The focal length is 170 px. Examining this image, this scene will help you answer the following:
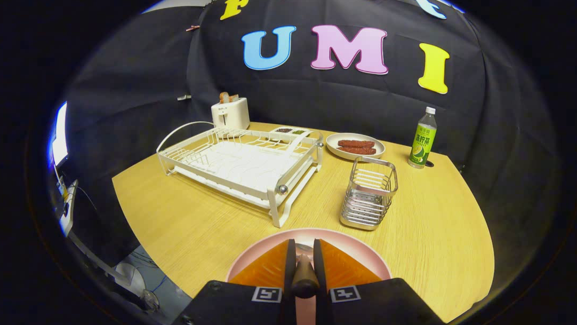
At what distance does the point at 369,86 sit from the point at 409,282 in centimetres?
76.4

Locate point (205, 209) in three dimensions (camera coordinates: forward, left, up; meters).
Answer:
(0.320, 0.175, -0.108)

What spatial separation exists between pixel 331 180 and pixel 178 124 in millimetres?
1055

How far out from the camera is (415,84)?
0.529 m

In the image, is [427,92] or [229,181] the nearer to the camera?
[229,181]

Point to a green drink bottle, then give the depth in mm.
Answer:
[422,139], 383 mm

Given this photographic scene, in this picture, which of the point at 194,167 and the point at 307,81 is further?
the point at 307,81

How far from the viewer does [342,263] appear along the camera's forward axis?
9.1cm

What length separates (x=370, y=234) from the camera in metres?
0.246

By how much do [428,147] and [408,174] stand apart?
0.113m

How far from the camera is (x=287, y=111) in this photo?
823mm

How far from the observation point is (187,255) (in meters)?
0.213

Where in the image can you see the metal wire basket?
(369,193)

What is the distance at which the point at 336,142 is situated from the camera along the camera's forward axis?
0.583 metres

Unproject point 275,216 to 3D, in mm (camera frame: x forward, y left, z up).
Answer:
(267, 21, -98)

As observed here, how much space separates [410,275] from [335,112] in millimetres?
736

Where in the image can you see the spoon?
(304, 280)

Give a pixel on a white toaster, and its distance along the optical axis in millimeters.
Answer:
(230, 112), 623 millimeters

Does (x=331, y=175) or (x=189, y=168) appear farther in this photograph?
(x=331, y=175)

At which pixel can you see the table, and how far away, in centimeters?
(184, 223), 28.1 centimeters

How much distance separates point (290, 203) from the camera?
309 mm

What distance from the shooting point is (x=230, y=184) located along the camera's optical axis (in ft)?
0.908

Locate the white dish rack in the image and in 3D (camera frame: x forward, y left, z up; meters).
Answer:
(240,164), at (0.458, 0.129, -0.006)
